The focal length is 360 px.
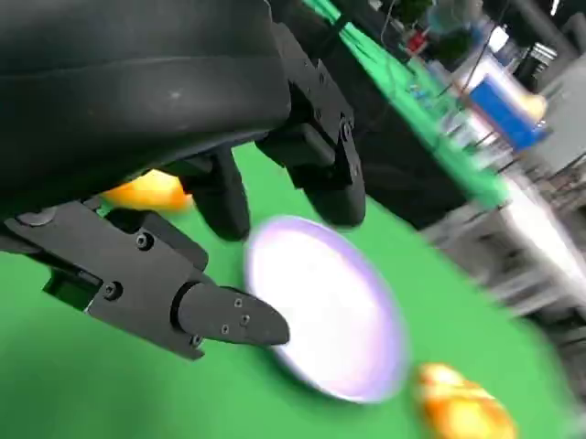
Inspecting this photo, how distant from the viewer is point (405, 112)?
0.94 m

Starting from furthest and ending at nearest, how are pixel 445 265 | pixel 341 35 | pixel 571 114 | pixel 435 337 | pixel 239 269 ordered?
pixel 571 114 → pixel 341 35 → pixel 445 265 → pixel 435 337 → pixel 239 269

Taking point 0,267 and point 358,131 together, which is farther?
point 358,131

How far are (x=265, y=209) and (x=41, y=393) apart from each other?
26.6 cm

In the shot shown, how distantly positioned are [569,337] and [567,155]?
8.284ft

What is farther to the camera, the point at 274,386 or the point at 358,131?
the point at 358,131

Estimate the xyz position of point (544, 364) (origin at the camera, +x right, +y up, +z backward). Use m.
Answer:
(0.435, -0.255, -0.630)

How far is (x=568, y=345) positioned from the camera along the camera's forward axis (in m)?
2.90

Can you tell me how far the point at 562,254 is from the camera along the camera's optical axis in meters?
1.13

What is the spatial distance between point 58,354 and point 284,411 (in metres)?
0.16

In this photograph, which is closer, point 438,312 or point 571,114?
point 438,312

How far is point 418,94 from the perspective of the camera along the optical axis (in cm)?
106.7

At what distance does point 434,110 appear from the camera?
3.470 ft

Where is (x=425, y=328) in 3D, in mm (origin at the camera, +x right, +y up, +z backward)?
(165, -140, -464)

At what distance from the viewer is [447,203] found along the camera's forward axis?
1041 mm

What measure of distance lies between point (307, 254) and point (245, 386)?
0.17m

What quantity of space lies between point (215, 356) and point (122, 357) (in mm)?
66

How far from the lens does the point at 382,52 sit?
1.12 meters

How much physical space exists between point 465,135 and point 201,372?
95.5 cm

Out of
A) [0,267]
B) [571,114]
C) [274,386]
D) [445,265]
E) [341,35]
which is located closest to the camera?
[0,267]

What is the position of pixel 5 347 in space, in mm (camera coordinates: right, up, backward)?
(-159, -69, -194)

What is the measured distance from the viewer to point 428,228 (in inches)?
43.55

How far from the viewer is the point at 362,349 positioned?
0.36m
